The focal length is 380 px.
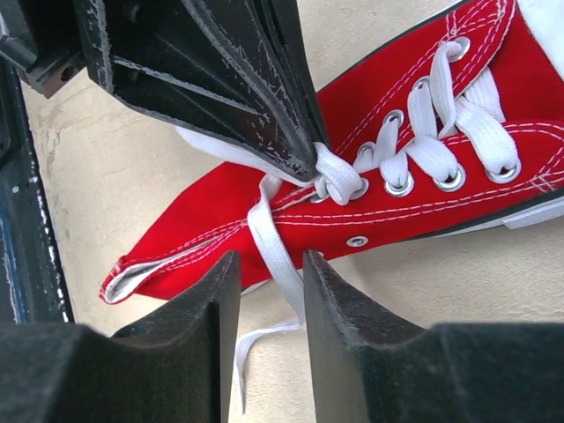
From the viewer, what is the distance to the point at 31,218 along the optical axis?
34.0 centimetres

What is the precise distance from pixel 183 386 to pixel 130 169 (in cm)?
25.0

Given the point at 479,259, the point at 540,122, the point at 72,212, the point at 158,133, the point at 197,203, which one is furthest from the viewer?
the point at 72,212

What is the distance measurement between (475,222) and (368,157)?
4.6 centimetres

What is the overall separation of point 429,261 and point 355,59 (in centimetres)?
10.7

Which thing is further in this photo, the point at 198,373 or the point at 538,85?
the point at 538,85

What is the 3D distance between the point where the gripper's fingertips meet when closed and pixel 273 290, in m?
0.07

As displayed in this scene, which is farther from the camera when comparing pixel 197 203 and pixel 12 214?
pixel 12 214

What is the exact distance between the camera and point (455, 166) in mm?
123

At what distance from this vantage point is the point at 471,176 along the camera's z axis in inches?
4.85

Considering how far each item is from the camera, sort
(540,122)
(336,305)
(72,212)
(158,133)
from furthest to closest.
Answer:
(72,212), (158,133), (540,122), (336,305)

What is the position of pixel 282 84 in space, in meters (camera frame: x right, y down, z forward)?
(0.000, -0.038, 0.116)

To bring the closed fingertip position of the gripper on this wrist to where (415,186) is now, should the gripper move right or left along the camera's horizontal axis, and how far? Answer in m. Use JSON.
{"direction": "right", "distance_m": 0.049}

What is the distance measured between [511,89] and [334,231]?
0.246 feet

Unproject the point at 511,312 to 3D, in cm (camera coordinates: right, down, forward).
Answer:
(9.4, 4.1, 15.6)

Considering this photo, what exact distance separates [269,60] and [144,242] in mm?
121

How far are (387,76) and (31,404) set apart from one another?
0.524 ft

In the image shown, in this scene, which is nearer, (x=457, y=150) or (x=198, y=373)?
(x=198, y=373)

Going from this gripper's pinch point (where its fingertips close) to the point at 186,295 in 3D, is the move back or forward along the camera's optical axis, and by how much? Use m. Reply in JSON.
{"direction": "back", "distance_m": 0.053}

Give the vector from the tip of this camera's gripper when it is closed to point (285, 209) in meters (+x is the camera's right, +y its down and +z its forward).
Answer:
(0.006, -0.019, 0.001)

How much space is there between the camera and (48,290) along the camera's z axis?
319mm

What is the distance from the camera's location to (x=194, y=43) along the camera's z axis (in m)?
0.11

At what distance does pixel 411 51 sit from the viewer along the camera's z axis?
0.15 metres

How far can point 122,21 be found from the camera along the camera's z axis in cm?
10.8

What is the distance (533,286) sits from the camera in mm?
152

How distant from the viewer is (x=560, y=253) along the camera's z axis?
5.87 inches

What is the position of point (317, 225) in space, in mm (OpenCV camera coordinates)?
(13, 5, 143)
